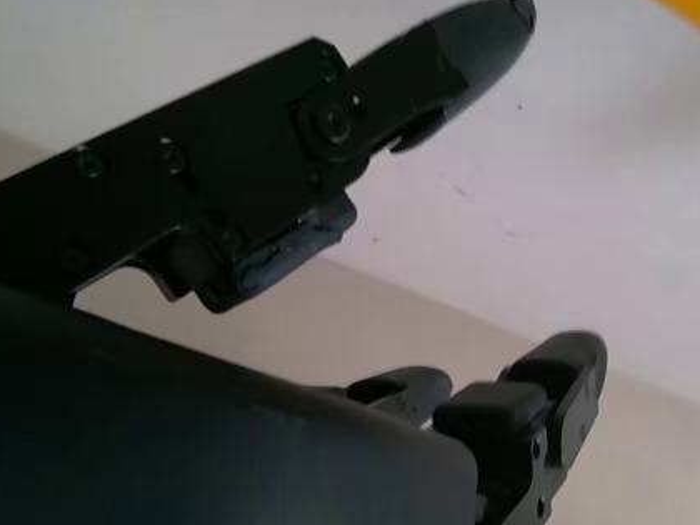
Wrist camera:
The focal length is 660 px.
### depth from camera for pixel (684,332)
Tell me briefly.
It's 47.7 cm away.

### Taking pixel (647,199) as the reference, how far behind it is pixel (494,242) in depth? Tell me briefly.
About 11.2 cm.

### How far off is pixel (684,429) from whoever took this picture? Tell me briefly.
It's 59.3 cm away.

### How far is it from pixel (684,332) over to pixel (647,199)? Tell me briefly.
roughly 18.2 cm

### i need the depth for pixel (655,247)
Tell me briefly.
38.9 cm from the camera.

### Find the distance between pixel (320,327) and the camera. Tell me briefly.
Depth: 58.1 cm.

